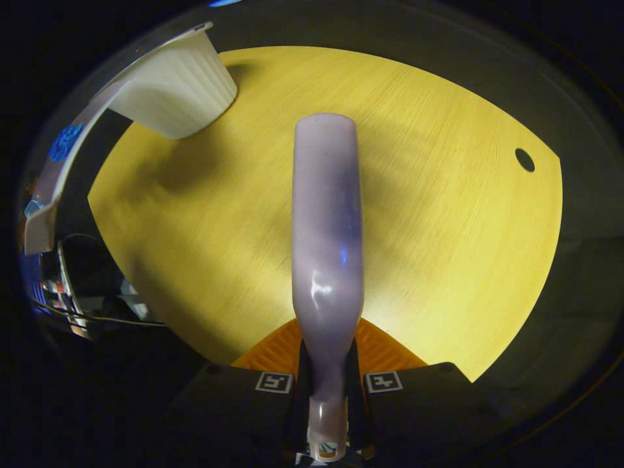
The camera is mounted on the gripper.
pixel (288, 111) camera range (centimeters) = 20.0
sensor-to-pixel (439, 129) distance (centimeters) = 17.3
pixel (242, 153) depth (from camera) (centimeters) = 21.3
